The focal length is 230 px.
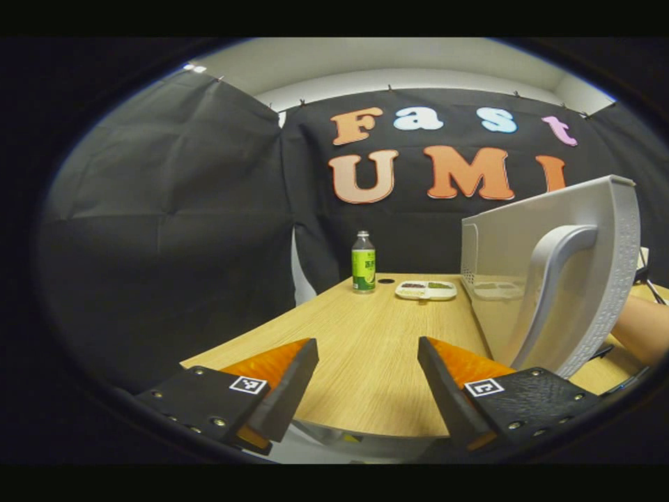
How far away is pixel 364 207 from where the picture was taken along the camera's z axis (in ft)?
3.123

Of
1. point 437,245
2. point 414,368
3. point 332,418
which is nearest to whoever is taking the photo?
point 332,418

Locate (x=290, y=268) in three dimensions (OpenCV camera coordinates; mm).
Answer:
(-227, 101, 1115)

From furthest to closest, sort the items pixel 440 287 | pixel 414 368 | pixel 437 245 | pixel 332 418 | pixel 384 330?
pixel 437 245 → pixel 440 287 → pixel 384 330 → pixel 414 368 → pixel 332 418

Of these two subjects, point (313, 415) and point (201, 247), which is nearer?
point (313, 415)

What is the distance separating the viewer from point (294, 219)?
1.104m

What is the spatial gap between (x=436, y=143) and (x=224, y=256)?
3.299ft

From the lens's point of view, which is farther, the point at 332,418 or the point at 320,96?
the point at 320,96

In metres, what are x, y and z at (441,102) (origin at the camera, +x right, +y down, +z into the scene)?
(0.482, -0.833, 0.757)

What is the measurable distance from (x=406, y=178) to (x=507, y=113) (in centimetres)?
66.1

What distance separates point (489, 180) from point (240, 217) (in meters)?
1.018

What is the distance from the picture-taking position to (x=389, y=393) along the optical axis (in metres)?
0.186

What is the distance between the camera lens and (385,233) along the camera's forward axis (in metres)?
0.925

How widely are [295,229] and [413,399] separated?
102.2cm

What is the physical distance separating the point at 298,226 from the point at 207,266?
521mm

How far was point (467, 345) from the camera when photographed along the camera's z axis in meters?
0.258

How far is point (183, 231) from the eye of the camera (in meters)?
0.604

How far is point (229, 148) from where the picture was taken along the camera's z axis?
0.757 metres

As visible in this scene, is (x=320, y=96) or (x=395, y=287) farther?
(x=320, y=96)

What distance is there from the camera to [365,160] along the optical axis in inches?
36.35

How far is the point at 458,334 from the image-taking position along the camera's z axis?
30.1cm

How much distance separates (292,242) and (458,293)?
84.2 centimetres

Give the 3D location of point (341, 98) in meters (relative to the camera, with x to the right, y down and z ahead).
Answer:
(0.001, -0.937, 0.944)
